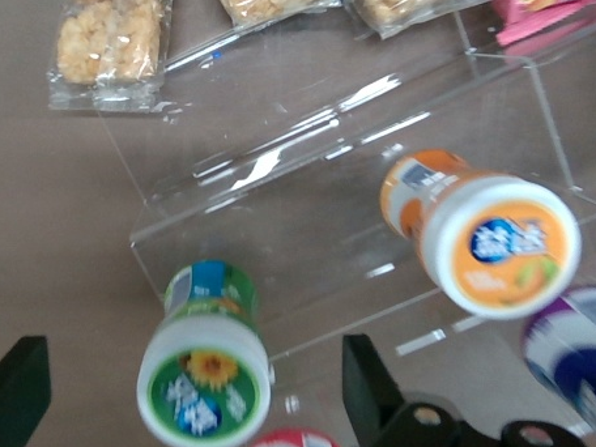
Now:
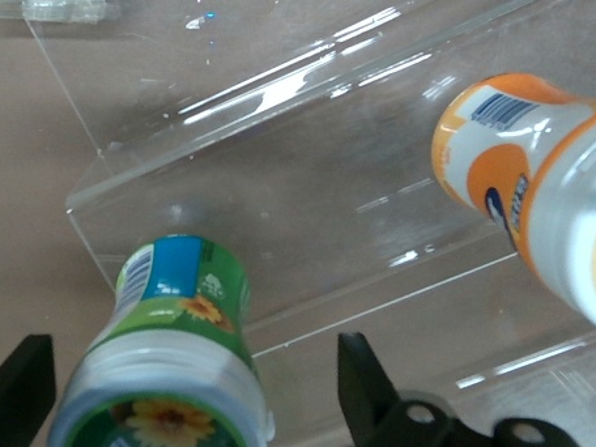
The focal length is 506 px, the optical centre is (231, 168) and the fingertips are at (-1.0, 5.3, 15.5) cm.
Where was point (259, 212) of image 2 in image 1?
[264, 244]
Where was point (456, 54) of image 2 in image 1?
[400, 134]
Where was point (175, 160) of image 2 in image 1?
[207, 208]
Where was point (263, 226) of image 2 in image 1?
[268, 254]
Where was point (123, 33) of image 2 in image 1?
[163, 115]
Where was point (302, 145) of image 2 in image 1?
[294, 198]
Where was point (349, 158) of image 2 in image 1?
[327, 207]
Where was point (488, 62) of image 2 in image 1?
[420, 139]
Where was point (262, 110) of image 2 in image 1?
[266, 173]
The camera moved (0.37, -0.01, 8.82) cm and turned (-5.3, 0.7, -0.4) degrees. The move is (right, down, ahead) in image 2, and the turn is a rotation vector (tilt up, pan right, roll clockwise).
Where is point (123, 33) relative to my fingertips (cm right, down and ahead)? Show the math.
Same point in image 1: (163, 115)
Lens distortion: small
Without the rotation = (163, 115) rotated by (5.3, -0.7, 0.4) degrees = (156, 66)
Shift in x = 156 - 123 = 33 px
Pixels from centre = 156 - 231 = -75 px
Depth = (focal length · move right - pixels from centre · move ahead) / shift = (506 · 0.37 - (-75) · 8.82) / 33 = (187.22 - (-661.5)) / 33 = 848.72 / 33 = 25.7 cm
Right of the camera = (x - centre x) · depth / focal length = (123 - 231) · 25.7 / 506 = -5.5 cm
Down from the camera = (y - centre y) · depth / focal length = (33 - 168) · 25.7 / 506 = -6.9 cm
Offset = (right, down, depth) - fingertips = (-5.5, -6.9, 25.7) - (-1.0, 5.3, 15.5) = (-4.5, -12.2, 10.2) cm
Would the fingertips close on that exact spot? no
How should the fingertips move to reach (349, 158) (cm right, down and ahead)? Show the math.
Same point in image 1: (327, 207)
Lens distortion: small
Without the rotation = (327, 207) rotated by (5.3, -0.7, 0.4) degrees = (320, 161)
Shift in x = 320 - 349 = -29 px
Pixels from centre = 320 - 231 = 89 px
Depth = (focal length · move right - pixels from centre · move ahead) / shift = (506 · 0.37 - 89 · 8.82) / (-29) = (187.22 - 784.98) / (-29) = -597.76 / (-29) = 20.6 cm
Right of the camera = (x - centre x) · depth / focal length = (349 - 231) · 20.6 / 506 = 4.8 cm
Down from the camera = (y - centre y) · depth / focal length = (158 - 168) · 20.6 / 506 = -0.4 cm
Offset = (right, down, depth) - fingertips = (4.8, -0.4, 20.6) - (-1.0, 5.3, 15.5) = (5.8, -5.7, 5.1) cm
Would the fingertips close on that exact spot? no
